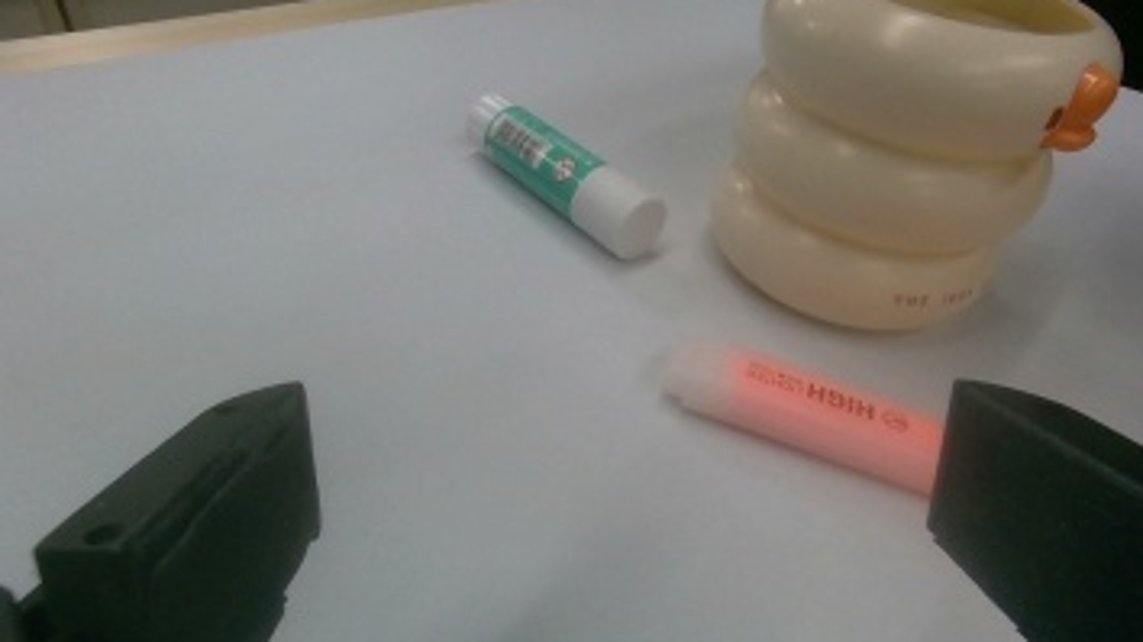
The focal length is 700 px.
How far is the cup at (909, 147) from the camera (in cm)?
21.0
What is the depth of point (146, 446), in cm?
17.8
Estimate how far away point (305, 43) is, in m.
0.366
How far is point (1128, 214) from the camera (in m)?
0.334
